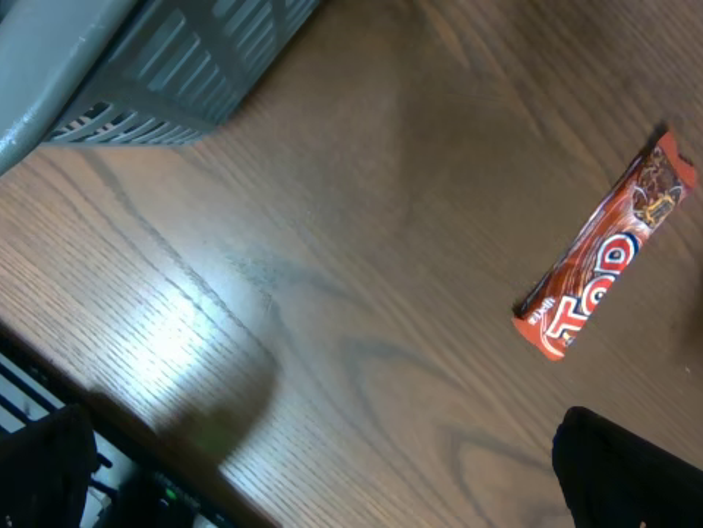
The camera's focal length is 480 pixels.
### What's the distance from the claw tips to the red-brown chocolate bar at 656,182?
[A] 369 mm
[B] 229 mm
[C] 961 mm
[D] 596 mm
A

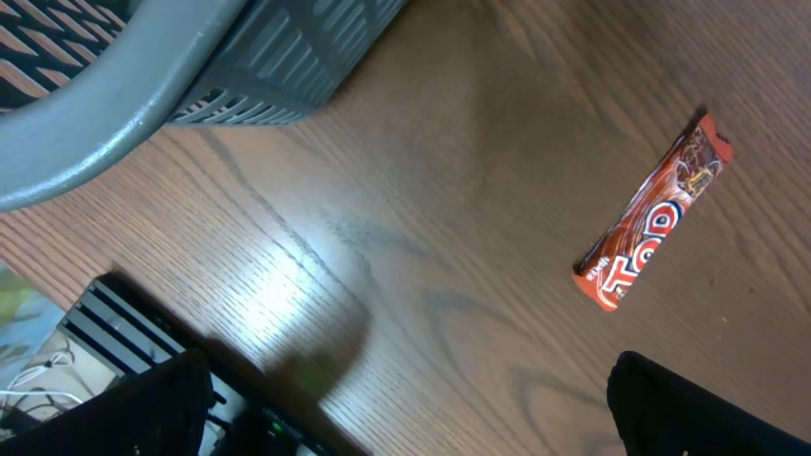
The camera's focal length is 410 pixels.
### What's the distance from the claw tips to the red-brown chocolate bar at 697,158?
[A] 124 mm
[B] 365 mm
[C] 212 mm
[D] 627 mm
B

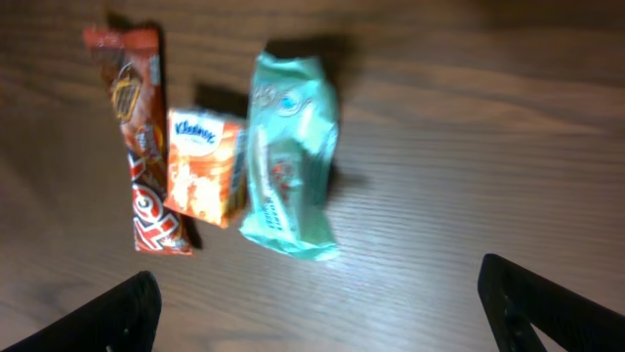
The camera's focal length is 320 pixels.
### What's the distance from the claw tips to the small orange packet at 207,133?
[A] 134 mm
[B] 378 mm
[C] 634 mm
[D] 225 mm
A

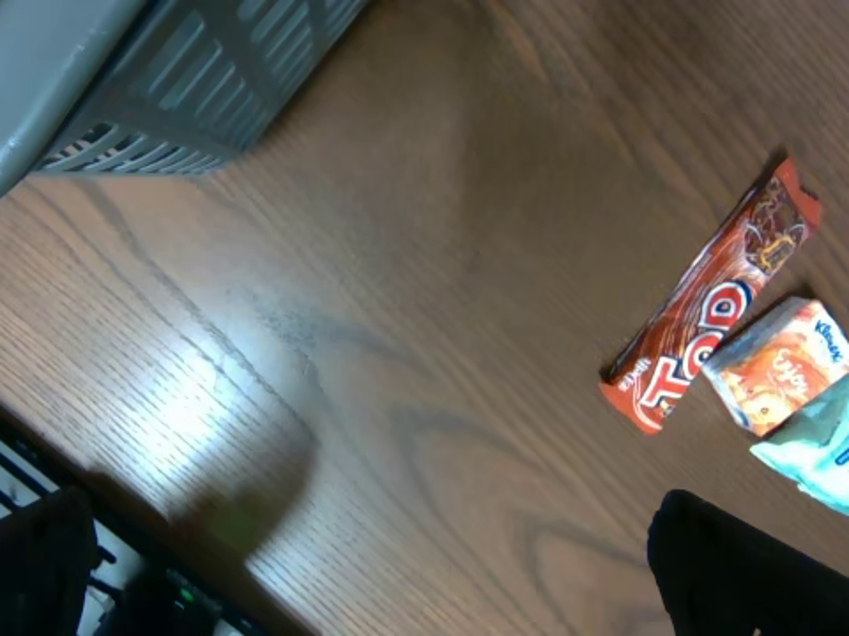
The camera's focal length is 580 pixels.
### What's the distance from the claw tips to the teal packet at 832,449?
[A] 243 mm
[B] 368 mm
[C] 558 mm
B

